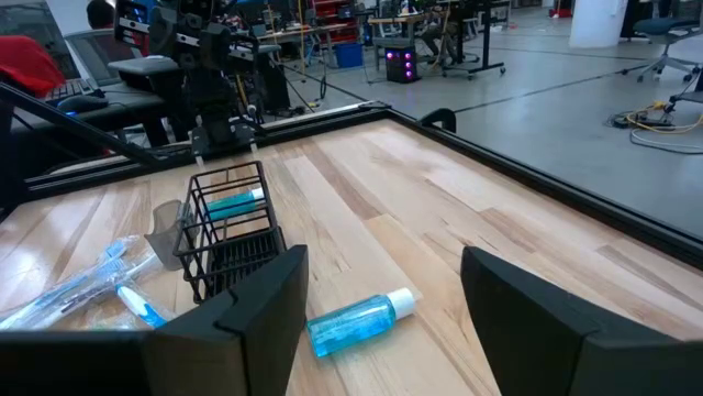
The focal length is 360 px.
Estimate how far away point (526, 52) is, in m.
5.615
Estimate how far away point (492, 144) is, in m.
2.883
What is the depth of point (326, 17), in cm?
538.9
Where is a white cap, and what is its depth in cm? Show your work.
Pixel: (401, 297)
Endpoints: (397, 289), (407, 315)
Apparent size = √((407 − 397)² + (315 − 289)²) = 28 px
Real size ≈ 2.2 cm
Distance = focal length × real size / apparent size = 360 × 2.2 / 28 = 28.3 cm
